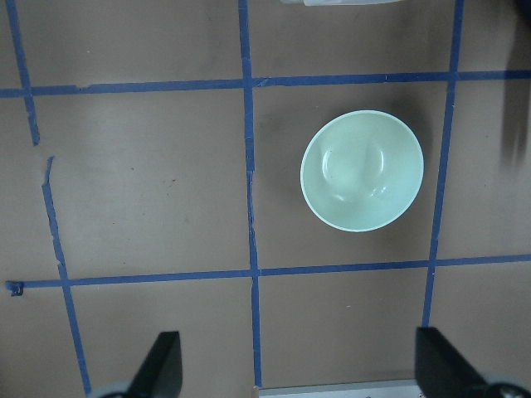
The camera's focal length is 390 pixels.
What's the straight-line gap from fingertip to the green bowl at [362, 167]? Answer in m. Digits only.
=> 0.340
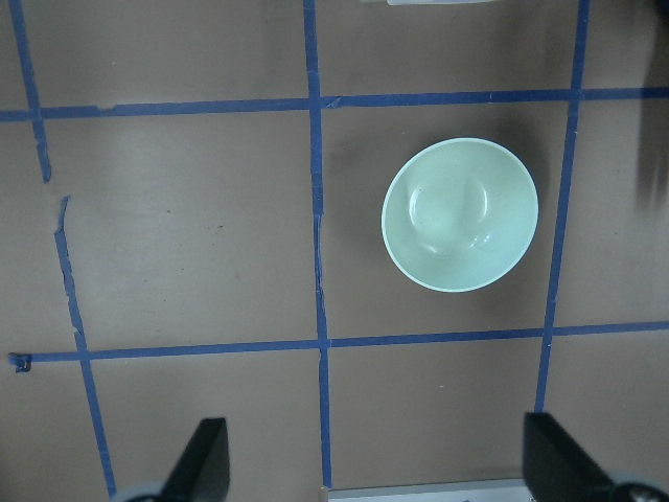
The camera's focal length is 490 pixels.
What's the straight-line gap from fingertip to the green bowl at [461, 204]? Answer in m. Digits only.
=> 0.339
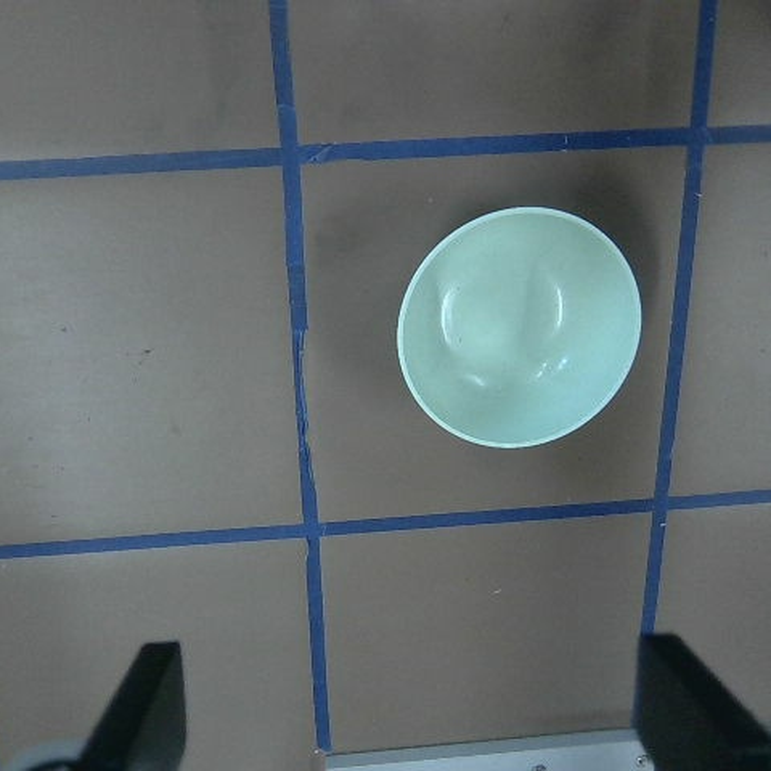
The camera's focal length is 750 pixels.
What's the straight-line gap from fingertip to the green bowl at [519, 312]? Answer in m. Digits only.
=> 0.328
